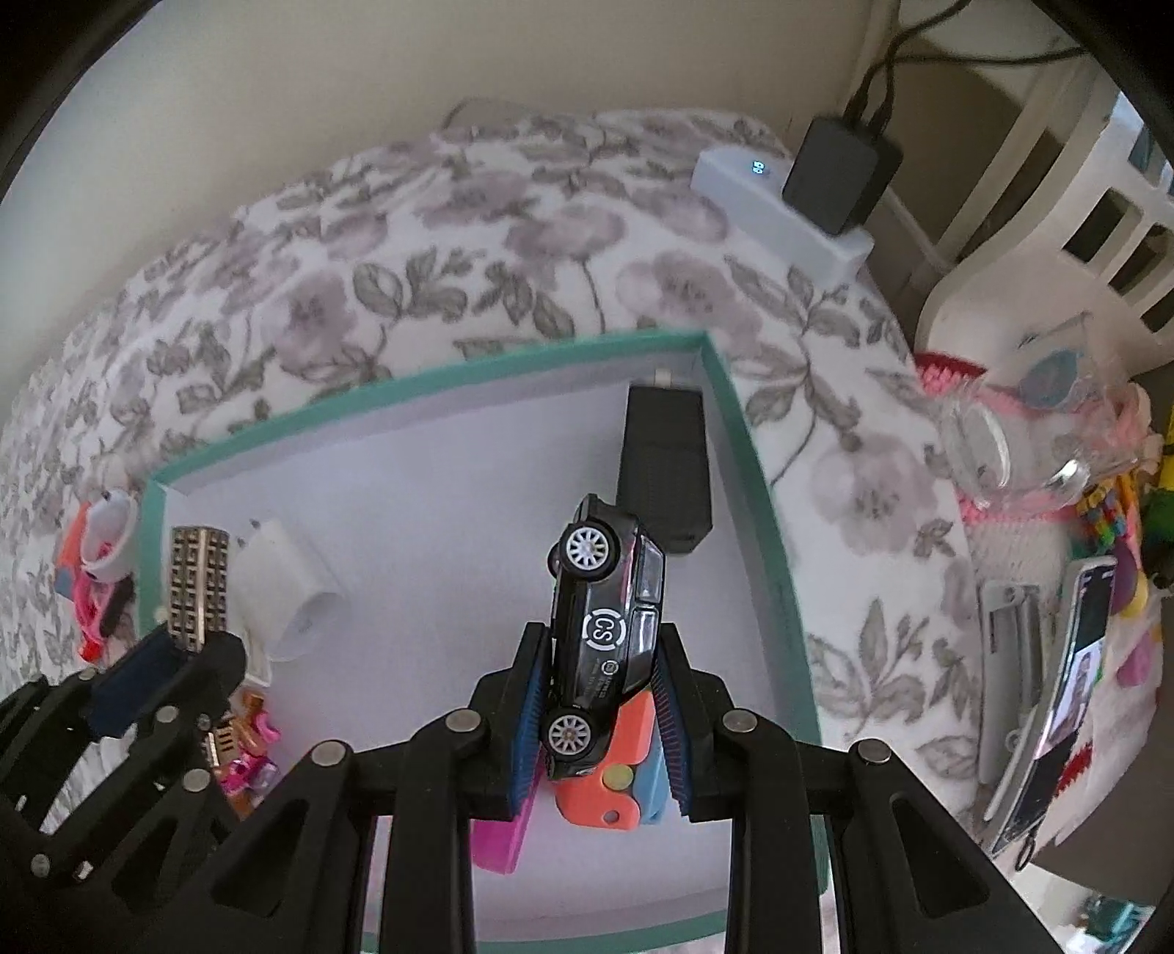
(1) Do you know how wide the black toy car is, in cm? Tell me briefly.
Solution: 2.5 centimeters
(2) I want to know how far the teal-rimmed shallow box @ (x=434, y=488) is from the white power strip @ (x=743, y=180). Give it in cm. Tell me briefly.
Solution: ~24.3 centimeters
